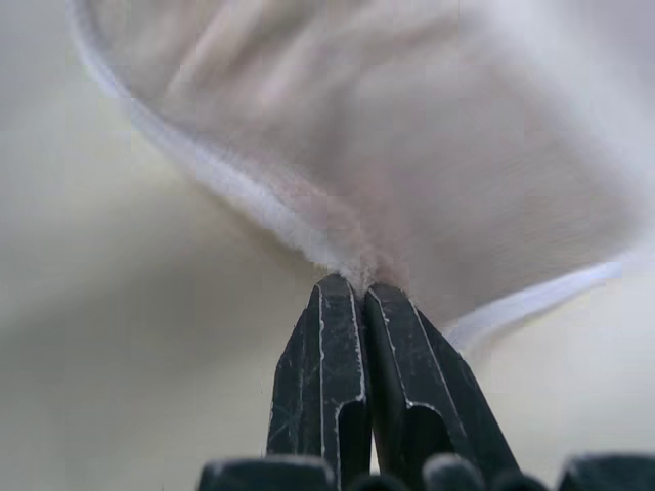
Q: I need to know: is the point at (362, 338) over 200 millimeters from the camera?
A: No.
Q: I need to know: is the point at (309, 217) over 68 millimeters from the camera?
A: Yes.
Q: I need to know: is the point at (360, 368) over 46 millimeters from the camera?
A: Yes.
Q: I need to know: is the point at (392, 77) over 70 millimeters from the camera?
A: Yes.
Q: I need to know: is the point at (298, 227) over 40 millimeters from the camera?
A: Yes.
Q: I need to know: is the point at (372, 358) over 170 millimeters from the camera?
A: No.
